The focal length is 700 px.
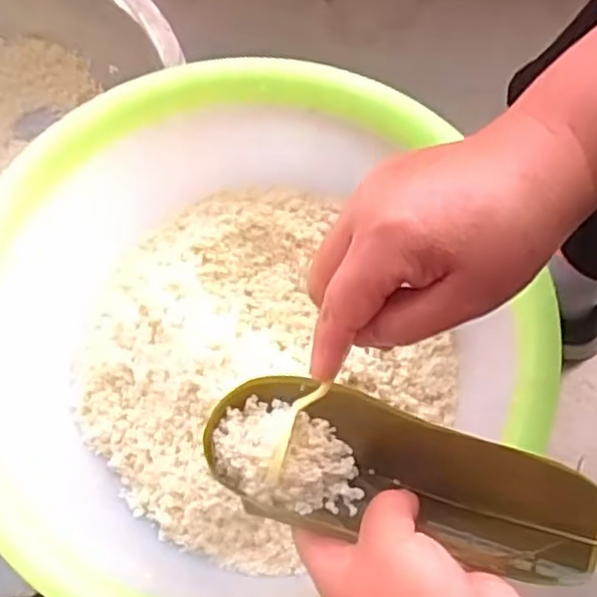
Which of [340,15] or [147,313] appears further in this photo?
[340,15]

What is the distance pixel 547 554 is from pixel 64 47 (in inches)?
30.15

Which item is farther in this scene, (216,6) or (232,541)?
(216,6)

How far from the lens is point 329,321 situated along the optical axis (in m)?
0.307

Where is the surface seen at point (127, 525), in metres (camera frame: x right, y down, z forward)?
(-0.118, 0.157, 0.467)

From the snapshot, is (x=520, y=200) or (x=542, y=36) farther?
(x=542, y=36)

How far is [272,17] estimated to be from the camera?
94.4 centimetres

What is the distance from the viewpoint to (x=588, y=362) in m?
0.759

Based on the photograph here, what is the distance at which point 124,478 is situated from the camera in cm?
49.5

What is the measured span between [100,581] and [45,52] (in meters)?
0.661

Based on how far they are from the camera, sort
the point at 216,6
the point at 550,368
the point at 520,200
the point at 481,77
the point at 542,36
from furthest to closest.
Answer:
the point at 216,6
the point at 481,77
the point at 542,36
the point at 550,368
the point at 520,200

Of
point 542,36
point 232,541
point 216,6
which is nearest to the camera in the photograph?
point 232,541

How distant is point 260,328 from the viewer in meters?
0.520

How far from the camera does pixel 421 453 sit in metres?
0.325

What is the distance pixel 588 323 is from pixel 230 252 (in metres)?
0.385

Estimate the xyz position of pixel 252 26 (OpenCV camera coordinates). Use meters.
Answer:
(-0.056, -0.330, 0.952)

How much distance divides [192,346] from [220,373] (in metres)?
0.026

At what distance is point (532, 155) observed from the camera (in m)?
0.300

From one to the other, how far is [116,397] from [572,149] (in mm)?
334

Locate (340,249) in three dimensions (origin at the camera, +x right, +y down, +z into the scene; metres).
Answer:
(0.018, -0.019, 0.304)

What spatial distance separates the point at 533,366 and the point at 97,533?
11.39 inches

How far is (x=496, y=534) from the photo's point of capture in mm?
312

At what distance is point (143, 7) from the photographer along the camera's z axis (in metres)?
0.763
